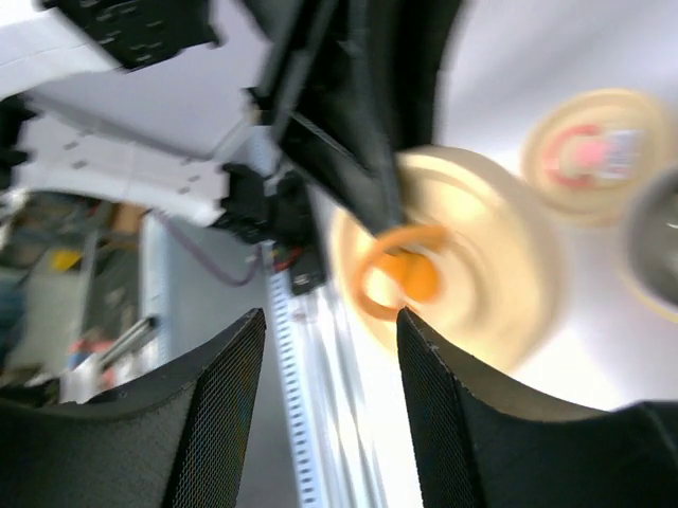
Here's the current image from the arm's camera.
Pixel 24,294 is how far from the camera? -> 3.311 m
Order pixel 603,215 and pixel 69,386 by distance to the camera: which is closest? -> Pixel 603,215
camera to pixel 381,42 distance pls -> 0.159 m
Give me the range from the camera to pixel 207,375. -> 0.086 m
